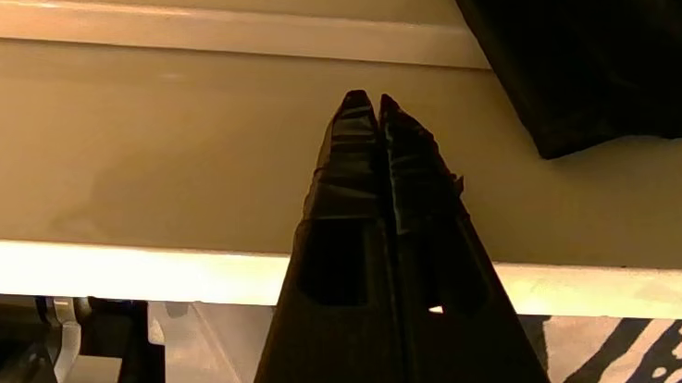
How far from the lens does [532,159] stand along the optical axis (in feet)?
0.554

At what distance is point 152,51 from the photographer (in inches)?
6.79

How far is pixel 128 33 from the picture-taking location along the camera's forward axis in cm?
17.1

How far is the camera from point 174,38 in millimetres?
172

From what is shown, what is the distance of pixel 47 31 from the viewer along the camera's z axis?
0.168m

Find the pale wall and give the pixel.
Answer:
(1, 126)

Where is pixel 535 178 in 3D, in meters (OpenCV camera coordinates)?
(0.053, -0.004, 0.165)

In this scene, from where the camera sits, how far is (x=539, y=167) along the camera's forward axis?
16.7cm

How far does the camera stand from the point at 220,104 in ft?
0.550

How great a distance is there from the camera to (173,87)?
0.551ft
